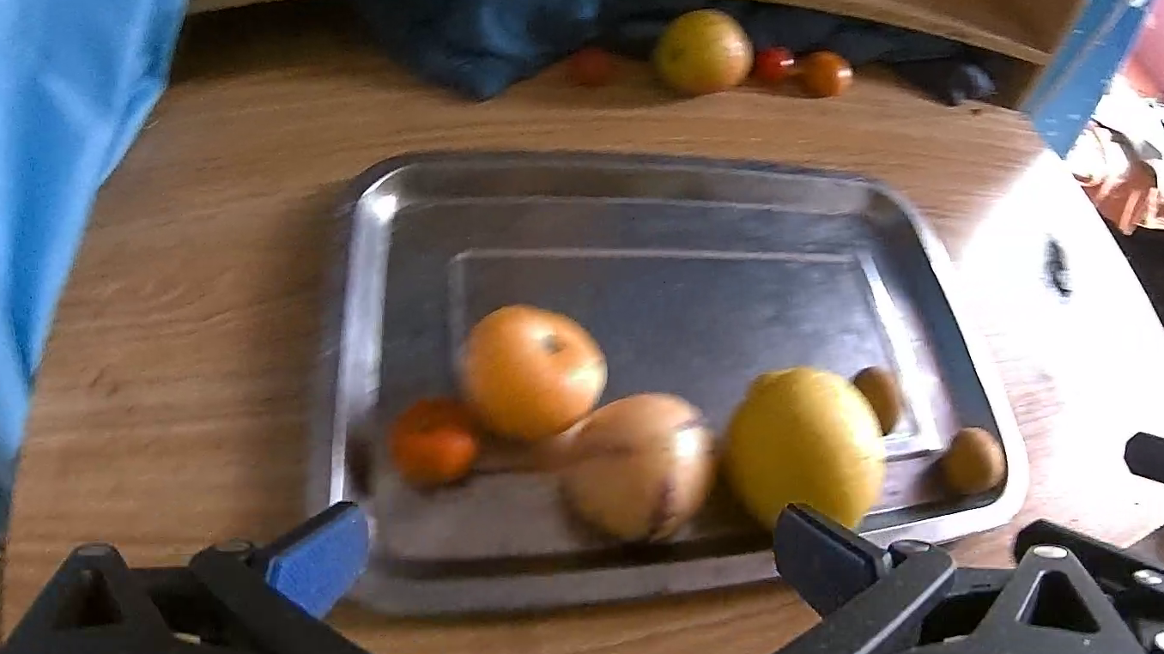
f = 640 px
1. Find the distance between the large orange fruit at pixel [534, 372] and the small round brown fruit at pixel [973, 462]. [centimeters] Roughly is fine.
approx. 19 centimeters
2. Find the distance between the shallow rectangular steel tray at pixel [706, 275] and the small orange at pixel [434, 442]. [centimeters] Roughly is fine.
approx. 15 centimeters
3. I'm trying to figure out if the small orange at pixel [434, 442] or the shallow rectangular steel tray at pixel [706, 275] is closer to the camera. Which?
the small orange
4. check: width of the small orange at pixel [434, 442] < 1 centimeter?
no
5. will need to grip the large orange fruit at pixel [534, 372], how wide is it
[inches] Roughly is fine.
approx. 2 inches
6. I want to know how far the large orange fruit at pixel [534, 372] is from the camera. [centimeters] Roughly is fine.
approx. 21 centimeters
